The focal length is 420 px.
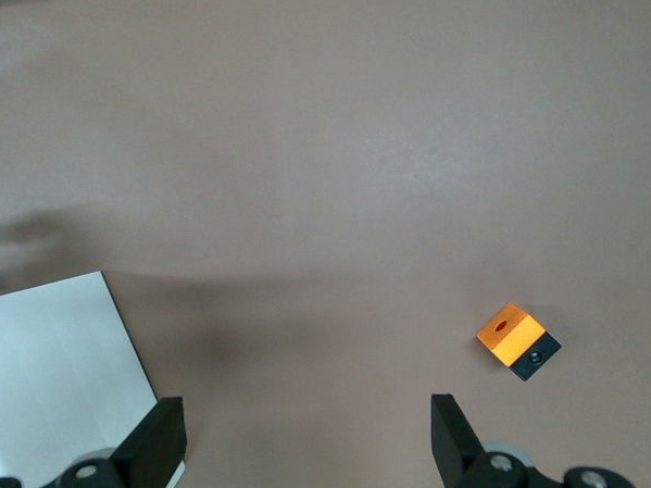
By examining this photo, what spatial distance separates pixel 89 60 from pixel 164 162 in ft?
0.62

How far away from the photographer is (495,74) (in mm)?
602

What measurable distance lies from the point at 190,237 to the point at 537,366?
1.766ft

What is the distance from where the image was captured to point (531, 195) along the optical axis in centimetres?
61.3

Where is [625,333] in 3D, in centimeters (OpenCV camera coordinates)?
(45.7, 13.6, 62.2)

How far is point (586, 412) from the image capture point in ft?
2.09

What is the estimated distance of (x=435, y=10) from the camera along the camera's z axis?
59.9 cm

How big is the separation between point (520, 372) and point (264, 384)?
1.254 ft

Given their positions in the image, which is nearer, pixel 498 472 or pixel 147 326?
pixel 498 472

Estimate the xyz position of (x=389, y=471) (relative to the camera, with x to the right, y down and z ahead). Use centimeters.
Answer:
(10.4, 36.8, 66.9)

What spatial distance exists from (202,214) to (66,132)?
24.6cm

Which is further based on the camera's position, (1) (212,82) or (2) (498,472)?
(1) (212,82)

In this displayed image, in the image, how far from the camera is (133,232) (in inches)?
26.09

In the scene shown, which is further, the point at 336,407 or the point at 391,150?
the point at 336,407

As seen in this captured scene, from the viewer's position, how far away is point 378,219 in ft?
2.08

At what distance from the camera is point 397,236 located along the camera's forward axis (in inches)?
24.95

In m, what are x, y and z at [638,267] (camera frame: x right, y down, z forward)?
(0.468, 0.036, 0.612)

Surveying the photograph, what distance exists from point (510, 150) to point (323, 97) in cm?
28.5

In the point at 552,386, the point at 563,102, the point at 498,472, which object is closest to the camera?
the point at 498,472

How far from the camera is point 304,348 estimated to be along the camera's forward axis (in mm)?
661

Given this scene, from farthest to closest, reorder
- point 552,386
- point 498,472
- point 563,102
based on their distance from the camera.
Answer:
point 552,386
point 563,102
point 498,472

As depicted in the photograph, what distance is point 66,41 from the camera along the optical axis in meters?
0.64
